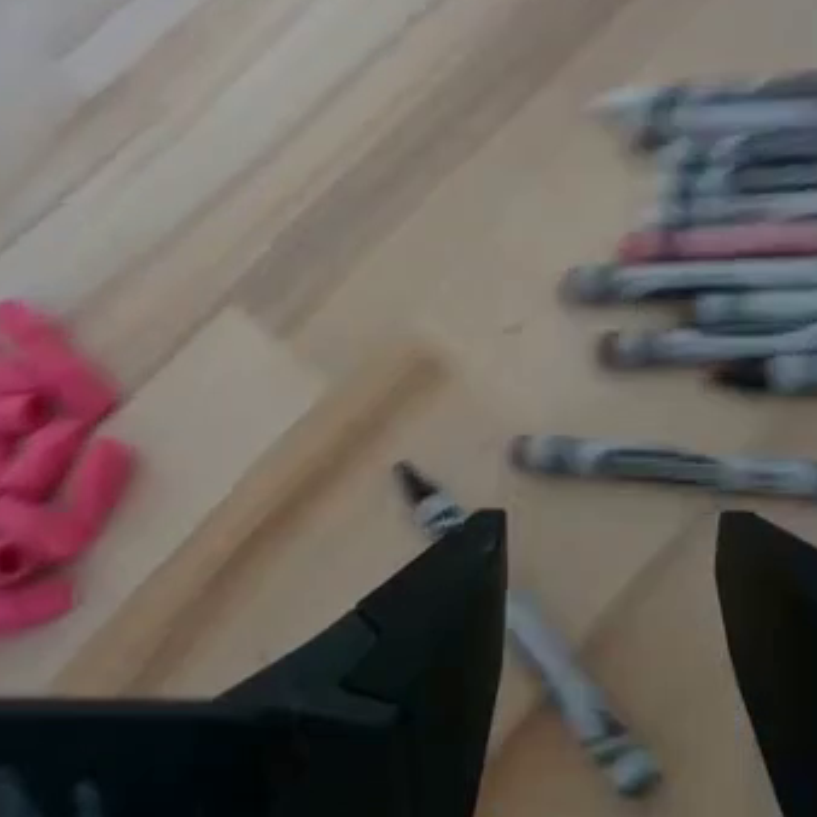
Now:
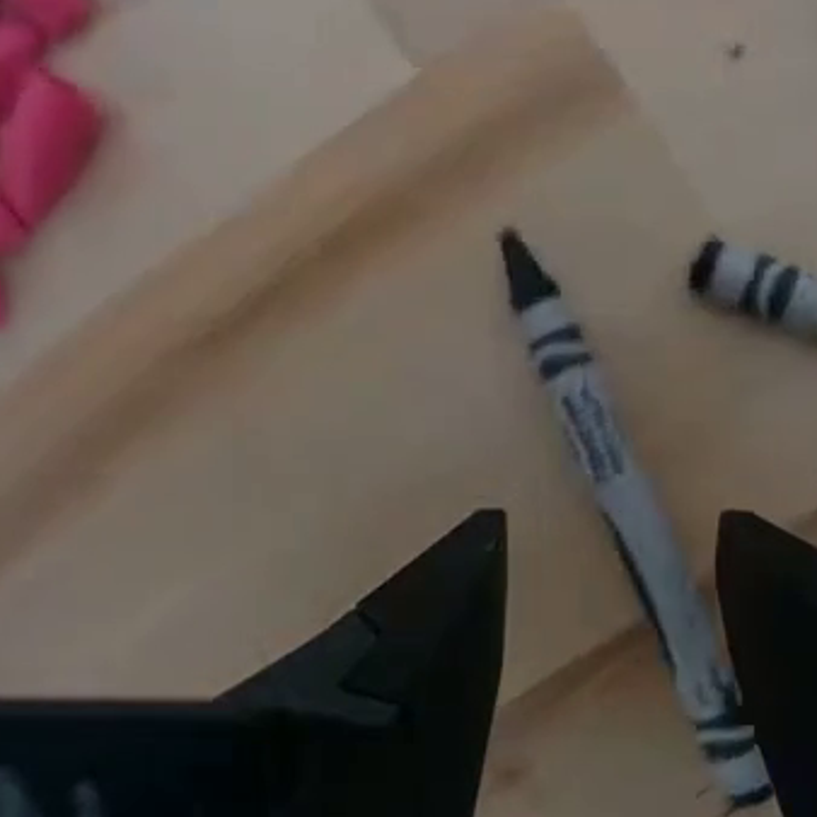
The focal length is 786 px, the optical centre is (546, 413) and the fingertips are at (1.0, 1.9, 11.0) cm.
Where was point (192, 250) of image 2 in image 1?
[200, 526]
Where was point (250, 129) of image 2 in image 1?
[229, 443]
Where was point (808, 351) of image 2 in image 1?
[596, 485]
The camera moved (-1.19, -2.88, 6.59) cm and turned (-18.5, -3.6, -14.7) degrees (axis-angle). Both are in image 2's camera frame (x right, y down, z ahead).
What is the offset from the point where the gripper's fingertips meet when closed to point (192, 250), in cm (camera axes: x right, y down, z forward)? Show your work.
Same point in image 1: (200, 526)
Lens distortion: small
Corrected for the turn = (200, 526) rotated by (18.5, 3.6, 14.7) degrees = (265, 187)
Shift in x = 265 - 192 = 73 px
Pixels from centre = 265 - 546 = -281 px
Depth = (focal length * move right - pixels from centre * move ahead) / shift = (786 * (-1.19) - (-281) * 6.59) / 73 = (-935.34 - (-1851.79)) / 73 = 916.45 / 73 = 12.6 cm
Right of the camera = (x - centre x) * depth / focal length = (192 - 546) * 12.6 / 786 = -5.7 cm
Down from the camera = (y - centre y) * depth / focal length = (250 - 413) * 12.6 / 786 = -2.6 cm
Offset = (right, down, depth) - fingertips = (-5.7, -2.6, 12.6) - (1.0, 1.9, 11.0) = (-6.7, -4.5, 1.6) cm
Would closing now pinch that exact spot? no
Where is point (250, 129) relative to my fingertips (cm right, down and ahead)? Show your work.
Same point in image 1: (229, 443)
Lens distortion: small
Corrected for the turn = (229, 443) rotated by (18.5, 3.6, 14.7) degrees = (305, 108)
Shift in x = 305 - 250 = 55 px
Pixels from centre = 305 - 546 = -241 px
Depth = (focal length * move right - pixels from centre * move ahead) / shift = (786 * (-1.19) - (-241) * 6.59) / 55 = (-935.34 - (-1588.19)) / 55 = 652.85 / 55 = 11.9 cm
Right of the camera = (x - centre x) * depth / focal length = (250 - 546) * 11.9 / 786 = -4.5 cm
Down from the camera = (y - centre y) * depth / focal length = (129 - 413) * 11.9 / 786 = -4.3 cm
Offset = (right, down, depth) - fingertips = (-4.5, -4.3, 11.9) - (1.0, 1.9, 11.0) = (-5.5, -6.2, 0.9) cm
Would closing now pinch that exact spot? no
